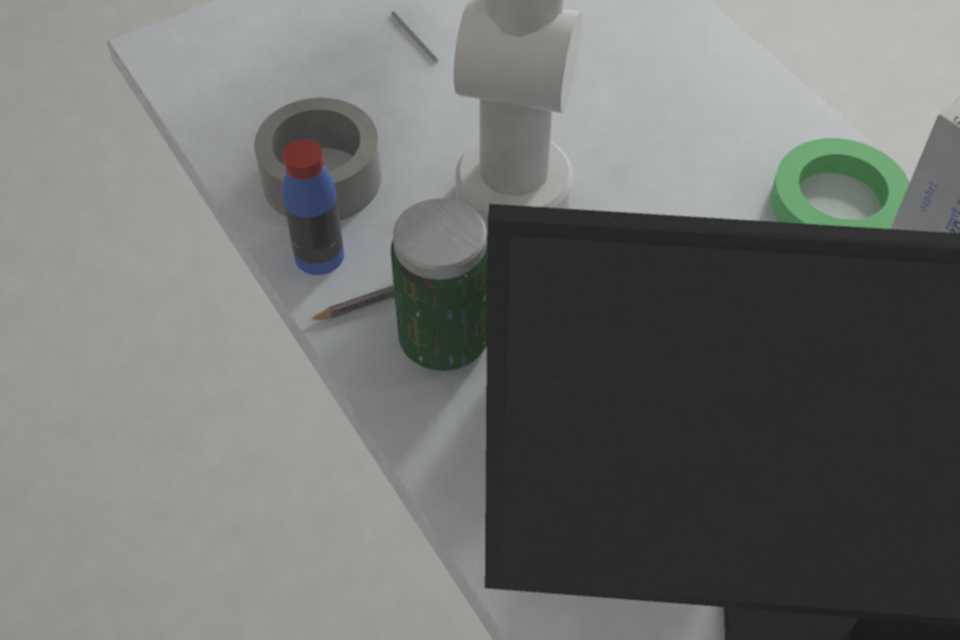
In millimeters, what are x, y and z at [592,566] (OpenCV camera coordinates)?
(64, 140, 687)

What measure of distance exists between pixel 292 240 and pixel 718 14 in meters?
0.51

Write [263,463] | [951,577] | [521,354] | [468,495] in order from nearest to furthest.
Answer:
[521,354], [951,577], [468,495], [263,463]

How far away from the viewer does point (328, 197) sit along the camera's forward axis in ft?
3.11

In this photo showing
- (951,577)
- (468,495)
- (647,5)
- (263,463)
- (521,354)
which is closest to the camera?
(521,354)

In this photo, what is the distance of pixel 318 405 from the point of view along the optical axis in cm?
204.5

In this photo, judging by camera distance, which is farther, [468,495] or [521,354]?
[468,495]

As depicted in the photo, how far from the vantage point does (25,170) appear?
236.5cm

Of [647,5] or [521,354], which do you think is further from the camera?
[647,5]

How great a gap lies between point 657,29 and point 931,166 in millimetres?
400

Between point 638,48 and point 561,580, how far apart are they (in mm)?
638

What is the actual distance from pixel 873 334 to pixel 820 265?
0.05 meters

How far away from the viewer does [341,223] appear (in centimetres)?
104.5

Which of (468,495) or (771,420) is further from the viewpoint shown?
(468,495)

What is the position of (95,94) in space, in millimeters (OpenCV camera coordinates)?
(-790, -464, 2492)

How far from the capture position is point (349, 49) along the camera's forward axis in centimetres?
117.7

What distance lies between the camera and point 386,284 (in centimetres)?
100.6

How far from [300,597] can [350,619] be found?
0.09 meters

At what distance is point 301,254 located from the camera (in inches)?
39.14

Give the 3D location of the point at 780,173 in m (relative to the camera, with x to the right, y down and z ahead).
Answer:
(0.260, -0.127, 1.047)

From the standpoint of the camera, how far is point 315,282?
3.304 ft

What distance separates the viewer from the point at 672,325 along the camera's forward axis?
498mm

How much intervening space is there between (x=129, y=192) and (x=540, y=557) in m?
1.83
